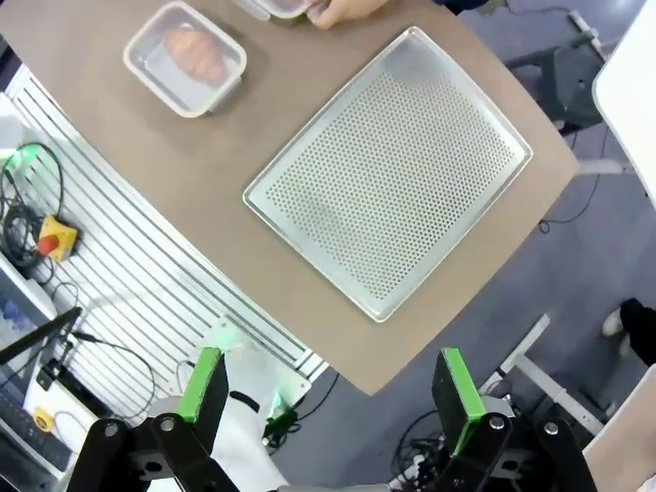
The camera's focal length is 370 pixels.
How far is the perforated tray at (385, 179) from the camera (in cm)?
60.0
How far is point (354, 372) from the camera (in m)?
0.63
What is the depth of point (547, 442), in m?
0.08
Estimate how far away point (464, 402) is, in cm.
9.8
